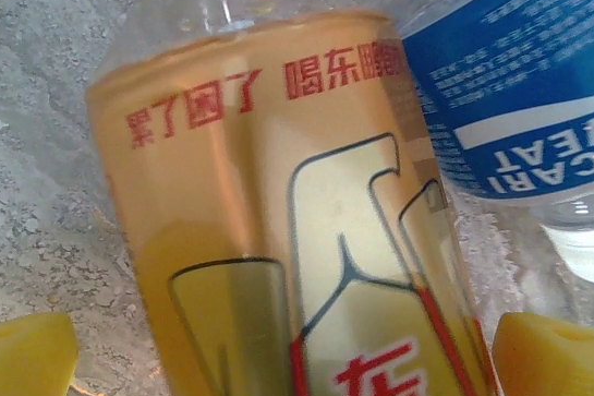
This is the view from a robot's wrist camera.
- From the camera's view, which of the two is not the rightmost: the blue-labelled bottle near [524, 78] or the orange-labelled bottle near [285, 240]?
(1) the blue-labelled bottle
(2) the orange-labelled bottle
- (2) the orange-labelled bottle
- Suppose the wrist-camera picture is spun 180 degrees. Of the blue-labelled bottle near [524, 78] or the orange-labelled bottle near [285, 240], which ends up closer to the image's bottom?
(1) the blue-labelled bottle
(2) the orange-labelled bottle
- (1) the blue-labelled bottle
- Shifting the gripper to the camera's right: is that moving closer to the blue-labelled bottle near [524, 78]?
(1) no
(2) yes
- (2) yes
